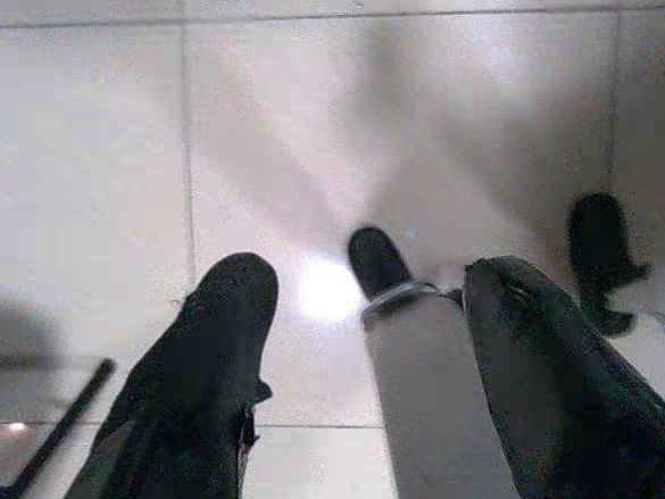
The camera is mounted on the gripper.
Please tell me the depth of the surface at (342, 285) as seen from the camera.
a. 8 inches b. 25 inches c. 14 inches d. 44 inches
b
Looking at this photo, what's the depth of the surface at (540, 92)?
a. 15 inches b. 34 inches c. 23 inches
c
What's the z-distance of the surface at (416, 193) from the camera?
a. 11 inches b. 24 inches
b
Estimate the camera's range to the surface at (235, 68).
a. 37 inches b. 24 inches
b
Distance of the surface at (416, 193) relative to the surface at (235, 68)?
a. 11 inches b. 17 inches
a
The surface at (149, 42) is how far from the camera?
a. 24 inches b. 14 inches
a
